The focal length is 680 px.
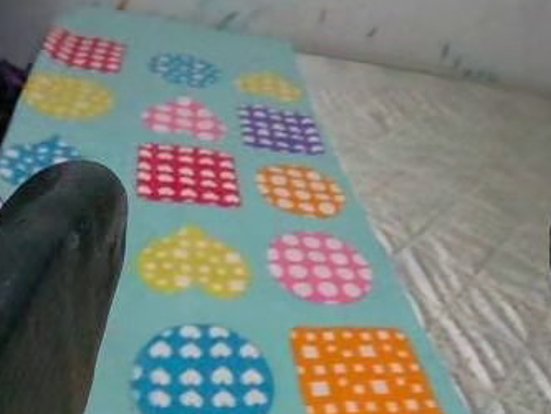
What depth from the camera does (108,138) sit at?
0.94 m

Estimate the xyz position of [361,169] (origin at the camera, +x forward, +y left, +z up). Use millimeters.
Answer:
(1045, -134, 58)

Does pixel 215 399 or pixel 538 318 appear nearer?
pixel 215 399

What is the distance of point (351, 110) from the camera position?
123.6cm

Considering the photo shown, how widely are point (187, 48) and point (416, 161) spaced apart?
18.87 inches

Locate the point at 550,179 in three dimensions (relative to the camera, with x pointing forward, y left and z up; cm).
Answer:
(118.7, -48.9, 4.9)

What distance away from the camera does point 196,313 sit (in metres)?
0.70

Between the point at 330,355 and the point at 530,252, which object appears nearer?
the point at 330,355

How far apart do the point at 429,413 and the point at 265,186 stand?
39.3cm

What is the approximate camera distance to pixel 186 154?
0.95 metres

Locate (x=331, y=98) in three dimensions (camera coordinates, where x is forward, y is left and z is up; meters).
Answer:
(1.257, -0.106, 0.204)

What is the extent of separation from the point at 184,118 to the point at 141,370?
0.50m

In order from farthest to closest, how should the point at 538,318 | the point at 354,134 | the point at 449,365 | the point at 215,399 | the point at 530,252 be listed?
the point at 354,134
the point at 530,252
the point at 538,318
the point at 449,365
the point at 215,399

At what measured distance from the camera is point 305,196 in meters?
0.94

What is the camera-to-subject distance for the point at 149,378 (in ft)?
2.04

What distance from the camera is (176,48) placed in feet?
4.10

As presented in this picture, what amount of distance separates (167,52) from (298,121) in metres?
0.29

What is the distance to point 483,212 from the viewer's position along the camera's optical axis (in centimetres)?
102.3

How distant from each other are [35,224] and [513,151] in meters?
1.28

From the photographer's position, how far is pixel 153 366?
63.3 cm

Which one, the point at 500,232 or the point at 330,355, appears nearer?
the point at 330,355

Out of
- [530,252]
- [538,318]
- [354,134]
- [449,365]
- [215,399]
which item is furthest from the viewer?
[354,134]

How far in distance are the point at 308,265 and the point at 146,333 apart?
0.23 metres
